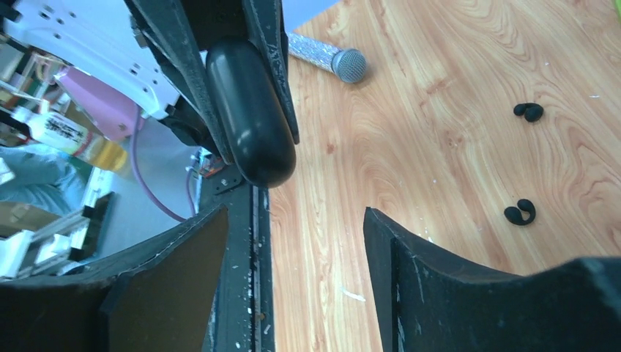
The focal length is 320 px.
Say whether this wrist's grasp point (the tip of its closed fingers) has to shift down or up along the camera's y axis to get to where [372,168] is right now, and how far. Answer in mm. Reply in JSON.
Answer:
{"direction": "up", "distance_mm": 26}

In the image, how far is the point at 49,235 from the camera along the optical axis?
2.738 ft

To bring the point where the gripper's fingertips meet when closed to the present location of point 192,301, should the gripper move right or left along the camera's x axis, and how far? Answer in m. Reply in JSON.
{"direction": "left", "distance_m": 0.032}

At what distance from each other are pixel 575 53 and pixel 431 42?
0.565 ft

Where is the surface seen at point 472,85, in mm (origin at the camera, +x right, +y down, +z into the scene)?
(208, -112, 393)

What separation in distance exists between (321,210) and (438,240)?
6.17 inches

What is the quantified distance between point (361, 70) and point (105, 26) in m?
0.359

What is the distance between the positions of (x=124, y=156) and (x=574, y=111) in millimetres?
924

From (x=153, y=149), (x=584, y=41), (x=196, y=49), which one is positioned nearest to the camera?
(x=196, y=49)

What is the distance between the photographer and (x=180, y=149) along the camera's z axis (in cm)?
70.3

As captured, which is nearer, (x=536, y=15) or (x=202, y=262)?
(x=202, y=262)

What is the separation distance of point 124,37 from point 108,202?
0.494 m

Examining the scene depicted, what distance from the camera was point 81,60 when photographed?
40.0 cm

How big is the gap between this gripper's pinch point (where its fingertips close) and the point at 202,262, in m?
0.051

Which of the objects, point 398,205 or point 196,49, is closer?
point 196,49

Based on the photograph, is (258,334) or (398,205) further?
(258,334)

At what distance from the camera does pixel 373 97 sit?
471 millimetres

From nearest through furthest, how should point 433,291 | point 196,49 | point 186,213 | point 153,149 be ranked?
point 433,291, point 196,49, point 186,213, point 153,149

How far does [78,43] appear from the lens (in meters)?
0.395

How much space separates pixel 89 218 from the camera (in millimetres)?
767

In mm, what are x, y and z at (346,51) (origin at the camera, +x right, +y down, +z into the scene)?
(58, -184, 472)

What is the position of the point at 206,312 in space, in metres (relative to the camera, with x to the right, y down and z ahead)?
(-0.038, 0.052, 0.118)

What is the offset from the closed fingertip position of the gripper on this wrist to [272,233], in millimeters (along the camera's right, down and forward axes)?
(-44, 68, 308)

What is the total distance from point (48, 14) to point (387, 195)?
465 millimetres

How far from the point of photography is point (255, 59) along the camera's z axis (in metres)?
0.124

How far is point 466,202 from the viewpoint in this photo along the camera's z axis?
1.104ft

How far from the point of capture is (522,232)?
0.974 feet
